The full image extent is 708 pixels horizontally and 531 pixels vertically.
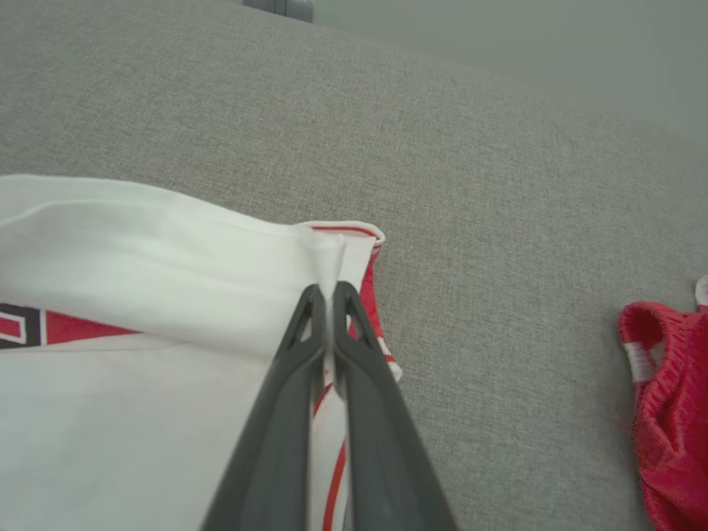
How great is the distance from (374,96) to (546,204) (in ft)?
0.432

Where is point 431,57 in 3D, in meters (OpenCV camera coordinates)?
(0.060, -0.165, 0.293)

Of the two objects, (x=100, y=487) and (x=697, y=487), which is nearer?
(x=100, y=487)

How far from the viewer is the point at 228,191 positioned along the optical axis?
0.617 ft

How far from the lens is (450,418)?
167 millimetres

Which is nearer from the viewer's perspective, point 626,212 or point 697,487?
point 697,487

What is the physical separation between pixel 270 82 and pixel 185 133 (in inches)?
2.77

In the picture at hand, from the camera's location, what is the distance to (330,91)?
24.2 centimetres

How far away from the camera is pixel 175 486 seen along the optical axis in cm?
12.7

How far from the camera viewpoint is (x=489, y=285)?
20.1 cm

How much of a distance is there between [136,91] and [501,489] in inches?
11.08

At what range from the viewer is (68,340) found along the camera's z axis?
0.137 m

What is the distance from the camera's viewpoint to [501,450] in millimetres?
167

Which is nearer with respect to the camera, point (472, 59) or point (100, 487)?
point (100, 487)

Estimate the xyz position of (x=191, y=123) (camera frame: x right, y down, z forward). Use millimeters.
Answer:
(-95, -83, 202)

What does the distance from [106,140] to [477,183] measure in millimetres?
216

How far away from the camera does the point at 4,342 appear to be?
0.433 ft

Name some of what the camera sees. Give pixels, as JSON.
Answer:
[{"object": "white fabric", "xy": [138, 259]}]
